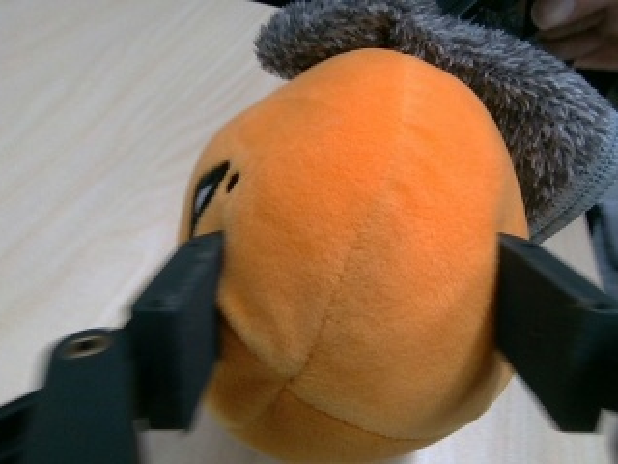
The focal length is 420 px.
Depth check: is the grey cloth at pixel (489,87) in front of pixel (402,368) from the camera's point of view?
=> No.
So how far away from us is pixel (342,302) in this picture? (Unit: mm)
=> 76
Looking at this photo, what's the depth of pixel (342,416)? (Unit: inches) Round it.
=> 3
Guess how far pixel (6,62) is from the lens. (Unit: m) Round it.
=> 0.31
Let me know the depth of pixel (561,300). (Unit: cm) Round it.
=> 7
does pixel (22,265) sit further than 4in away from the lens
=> Yes.
